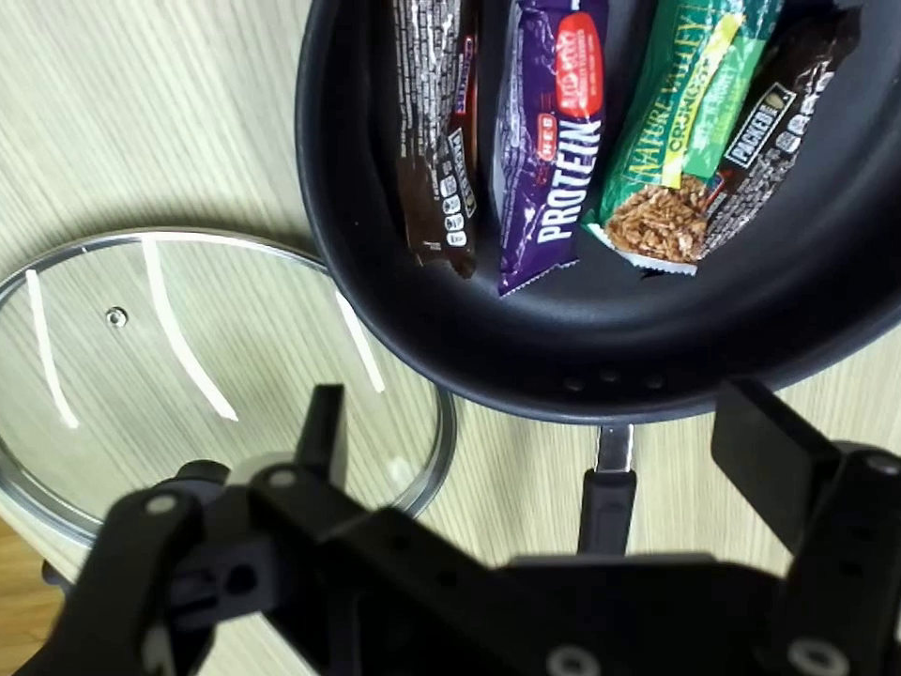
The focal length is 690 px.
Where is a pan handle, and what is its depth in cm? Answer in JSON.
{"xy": [608, 511], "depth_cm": 36.9}
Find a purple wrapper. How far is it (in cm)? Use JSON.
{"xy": [551, 141], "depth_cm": 27.0}
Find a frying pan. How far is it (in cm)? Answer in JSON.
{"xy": [472, 347], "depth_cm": 32.7}
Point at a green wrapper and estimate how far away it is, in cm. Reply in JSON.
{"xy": [687, 94], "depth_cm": 26.2}
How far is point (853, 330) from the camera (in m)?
0.307
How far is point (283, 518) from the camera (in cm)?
10.7
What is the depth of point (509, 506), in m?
0.477
